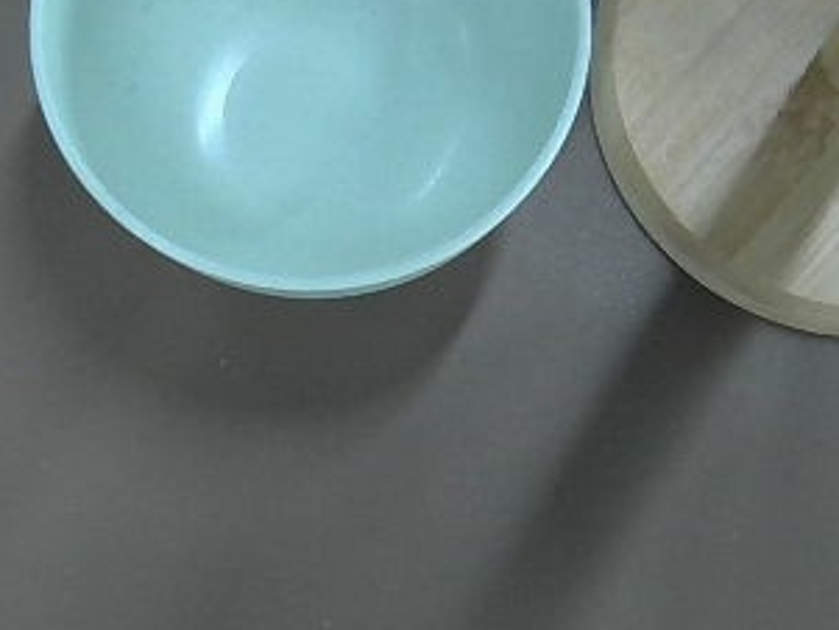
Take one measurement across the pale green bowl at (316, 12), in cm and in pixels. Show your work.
Real size ~ 13.2 cm
Edge pixels: (32, 50), (586, 50)
Size in the image = 586 - 32 = 554 px
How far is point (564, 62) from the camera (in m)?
0.313
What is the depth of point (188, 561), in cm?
34.6
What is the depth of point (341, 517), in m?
0.348
